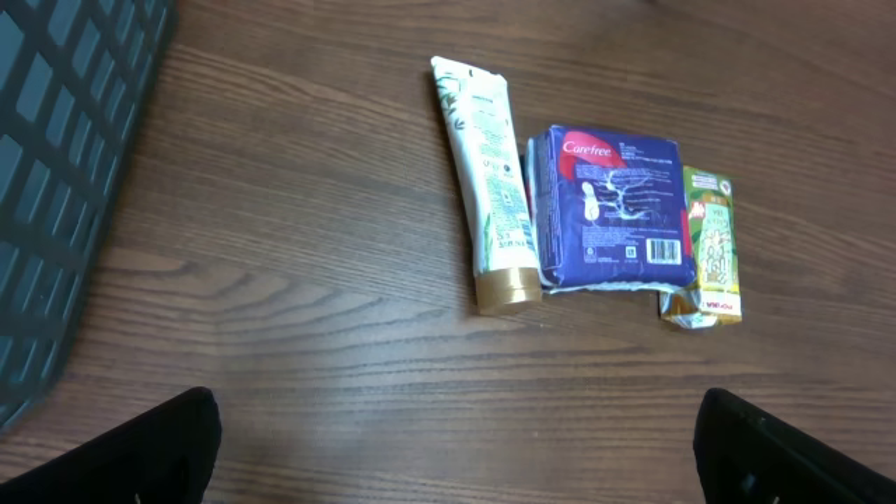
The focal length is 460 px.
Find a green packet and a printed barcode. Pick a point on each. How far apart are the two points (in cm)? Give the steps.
Green packet: pixel (702, 305), depth ≈ 37.0 cm
Printed barcode: pixel (664, 249), depth ≈ 35.0 cm
Gap across the image ≈ 6.1 cm
Depth gap = 37.0 - 35.0 = 2.0 cm
Distance = √(gap across the image² + depth gap²) = √(6.1² + 2.0²) = 6.4 cm
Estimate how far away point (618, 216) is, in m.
0.345
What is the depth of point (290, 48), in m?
0.368
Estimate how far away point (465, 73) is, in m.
0.374
